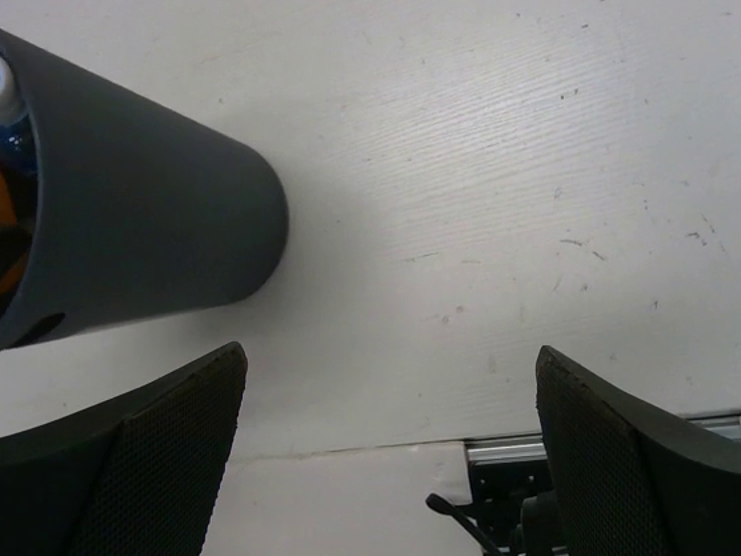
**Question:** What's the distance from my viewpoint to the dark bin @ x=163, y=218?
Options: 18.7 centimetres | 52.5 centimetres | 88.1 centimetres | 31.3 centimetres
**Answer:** 31.3 centimetres

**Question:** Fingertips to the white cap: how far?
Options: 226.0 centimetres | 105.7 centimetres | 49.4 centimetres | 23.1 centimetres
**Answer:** 23.1 centimetres

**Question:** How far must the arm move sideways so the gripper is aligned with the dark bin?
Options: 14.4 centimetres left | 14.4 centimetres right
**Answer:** 14.4 centimetres left

